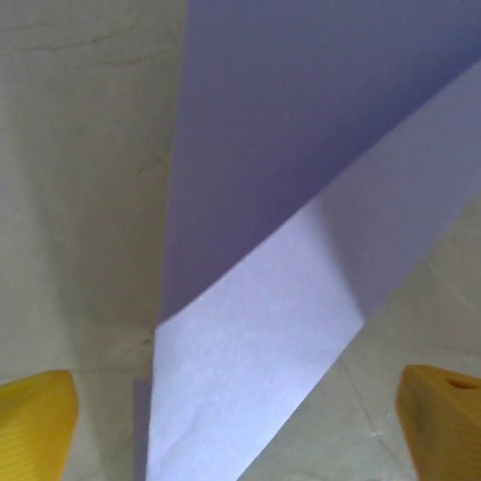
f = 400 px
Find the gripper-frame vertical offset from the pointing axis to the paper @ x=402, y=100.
2.5 inches up.
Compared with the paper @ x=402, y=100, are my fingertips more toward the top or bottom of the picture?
Bottom.
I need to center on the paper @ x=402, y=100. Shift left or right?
Right.
